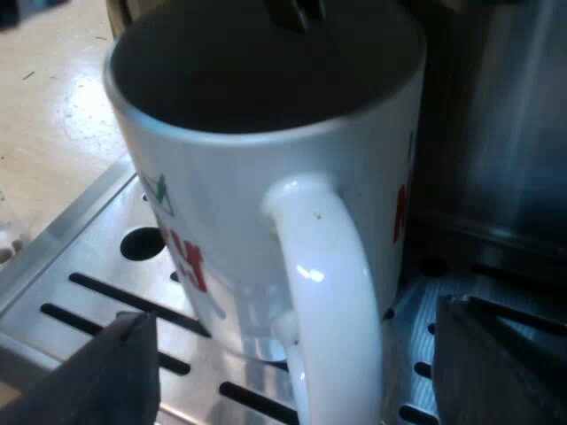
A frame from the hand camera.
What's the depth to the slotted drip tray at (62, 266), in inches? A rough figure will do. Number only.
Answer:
9
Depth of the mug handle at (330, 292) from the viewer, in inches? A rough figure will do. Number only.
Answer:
4
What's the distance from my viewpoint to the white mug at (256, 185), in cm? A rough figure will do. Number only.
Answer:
12
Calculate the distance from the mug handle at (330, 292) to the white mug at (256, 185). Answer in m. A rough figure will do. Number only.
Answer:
0.03
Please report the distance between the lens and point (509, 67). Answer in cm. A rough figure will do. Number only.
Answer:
16
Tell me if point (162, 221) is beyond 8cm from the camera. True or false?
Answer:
True
